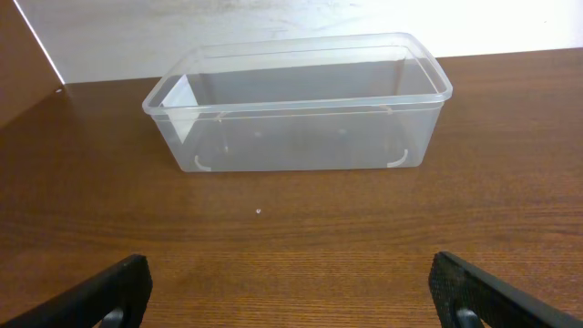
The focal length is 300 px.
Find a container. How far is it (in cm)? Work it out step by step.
Location: (321, 103)
Opposite edges: (147, 113), (448, 97)
Apparent size = sqrt((448 - 147)^2 + (113 - 97)^2) = 301 px
Actual size ≈ 30.5 cm
Distance = focal length * actual size / apparent size = 300 * 30.5 / 301 = 30.4 cm
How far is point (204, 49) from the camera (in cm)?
43.8
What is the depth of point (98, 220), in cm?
33.0
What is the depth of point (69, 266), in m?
0.287
